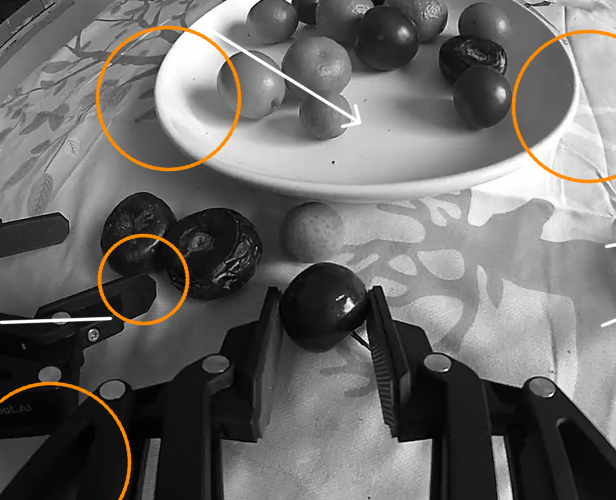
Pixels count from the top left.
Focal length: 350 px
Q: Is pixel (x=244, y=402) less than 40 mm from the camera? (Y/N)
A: N
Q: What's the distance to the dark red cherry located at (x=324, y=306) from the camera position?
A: 112 mm
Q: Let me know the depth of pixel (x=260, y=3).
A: 201 mm
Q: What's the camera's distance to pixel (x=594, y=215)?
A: 128 mm
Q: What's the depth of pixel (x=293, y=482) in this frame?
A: 106 mm
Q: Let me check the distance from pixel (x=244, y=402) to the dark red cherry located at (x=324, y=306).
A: 46 mm
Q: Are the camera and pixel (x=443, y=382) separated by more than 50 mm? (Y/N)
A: Y
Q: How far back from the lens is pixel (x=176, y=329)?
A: 142 mm
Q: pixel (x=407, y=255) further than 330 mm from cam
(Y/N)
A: N
